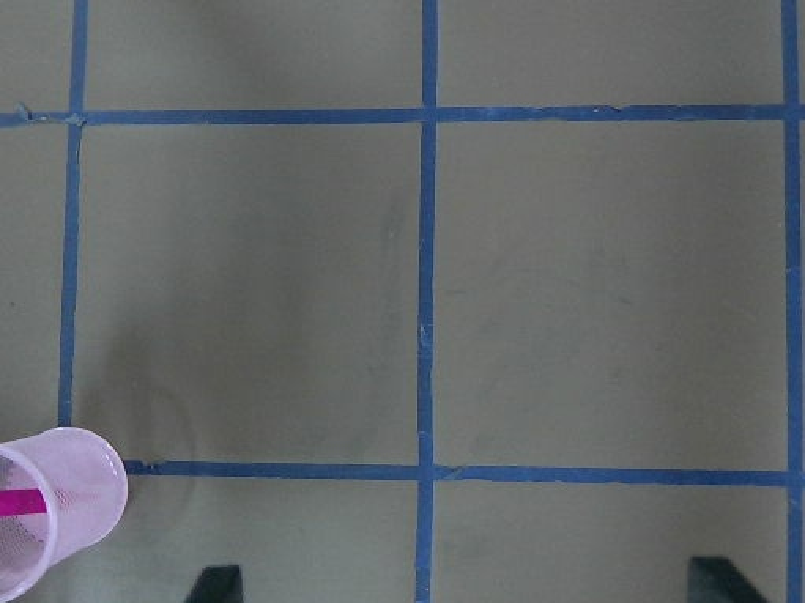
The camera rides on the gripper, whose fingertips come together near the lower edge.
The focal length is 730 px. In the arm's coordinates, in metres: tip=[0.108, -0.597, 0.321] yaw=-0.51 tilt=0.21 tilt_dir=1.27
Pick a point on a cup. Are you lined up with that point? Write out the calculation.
Cup: at (79, 476)
Spot straight below the gripper: (450, 448)
Offset right in the image ~ -0.223 m
Offset up in the image ~ -0.008 m
Image right, in the arm's axes = (cos(yaw), sin(yaw)) = (cos(-0.51), sin(-0.51)) = (0.873, -0.488)
Image up, in the arm's axes = (-sin(yaw), cos(yaw)) = (0.488, 0.873)
Move = offset right * image right + offset up * image up = -0.223 * (0.873, -0.488) + (-0.008) * (0.488, 0.873) = (-0.199, 0.102) m
New position = tip + move = (0.108, -0.597) + (-0.199, 0.102) = (-0.091, -0.495) m
Distance to move = sqrt((-0.199)**2 + 0.102**2) = 0.224 m
Lined up (within 0.02 m)? 0.224 >= 0.02, so no
